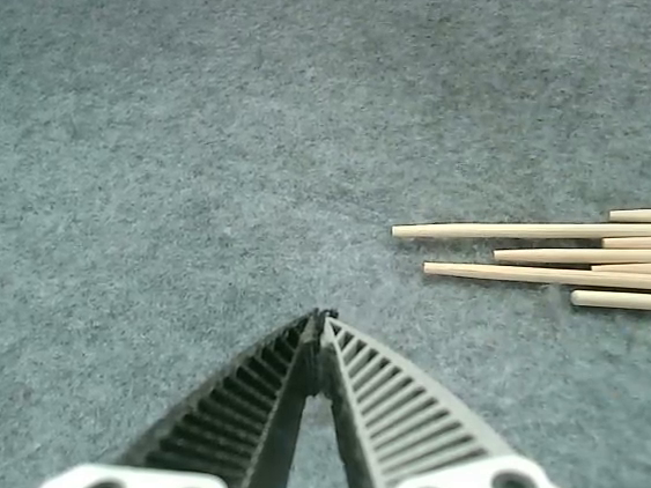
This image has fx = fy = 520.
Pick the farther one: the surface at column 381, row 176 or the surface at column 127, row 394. surface at column 381, row 176
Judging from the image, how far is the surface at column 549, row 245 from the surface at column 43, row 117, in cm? 26.5
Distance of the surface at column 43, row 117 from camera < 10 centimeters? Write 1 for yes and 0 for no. 0
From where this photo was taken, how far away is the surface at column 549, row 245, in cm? 21.3
